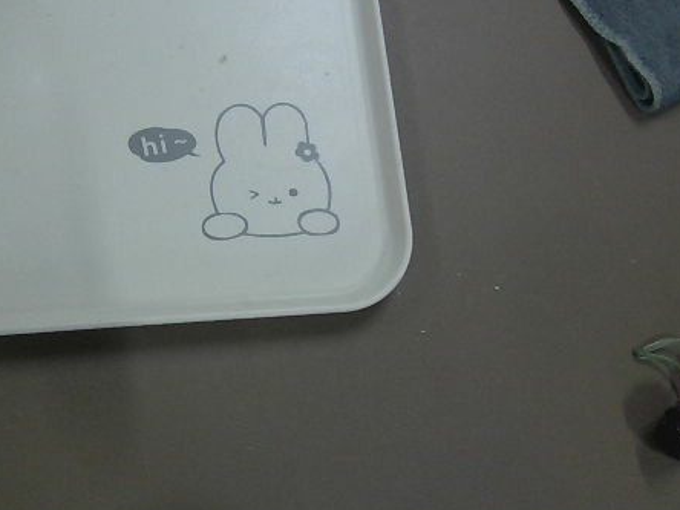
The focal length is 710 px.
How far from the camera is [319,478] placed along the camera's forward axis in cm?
28.7

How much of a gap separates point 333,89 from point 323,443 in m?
0.158

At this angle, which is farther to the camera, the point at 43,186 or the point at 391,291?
the point at 391,291

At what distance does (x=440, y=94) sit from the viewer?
345 millimetres

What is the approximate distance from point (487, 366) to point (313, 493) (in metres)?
0.094

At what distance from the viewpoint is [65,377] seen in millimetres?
271

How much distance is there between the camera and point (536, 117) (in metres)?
0.356

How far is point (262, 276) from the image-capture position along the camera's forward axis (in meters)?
0.299

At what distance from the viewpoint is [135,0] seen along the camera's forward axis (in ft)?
1.031

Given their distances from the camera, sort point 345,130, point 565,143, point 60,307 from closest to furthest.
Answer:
point 60,307
point 345,130
point 565,143

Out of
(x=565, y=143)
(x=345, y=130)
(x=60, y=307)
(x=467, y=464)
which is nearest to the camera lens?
(x=60, y=307)

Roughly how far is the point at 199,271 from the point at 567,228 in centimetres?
17.5

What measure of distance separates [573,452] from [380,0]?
0.229 m

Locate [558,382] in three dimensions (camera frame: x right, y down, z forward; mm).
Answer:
(97, 57, 324)

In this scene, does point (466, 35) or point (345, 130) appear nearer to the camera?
point (345, 130)

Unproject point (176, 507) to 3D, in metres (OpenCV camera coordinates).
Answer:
(-0.062, 0.096, 0.270)

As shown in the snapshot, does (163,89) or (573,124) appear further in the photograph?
(573,124)

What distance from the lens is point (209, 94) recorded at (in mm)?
313

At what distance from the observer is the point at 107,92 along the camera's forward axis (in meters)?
0.301

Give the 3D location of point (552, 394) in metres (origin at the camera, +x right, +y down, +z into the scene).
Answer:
(0.094, 0.062, 0.322)

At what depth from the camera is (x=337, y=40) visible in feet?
1.102

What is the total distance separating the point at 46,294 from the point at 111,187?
0.051 meters

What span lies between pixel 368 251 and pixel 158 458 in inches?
4.78
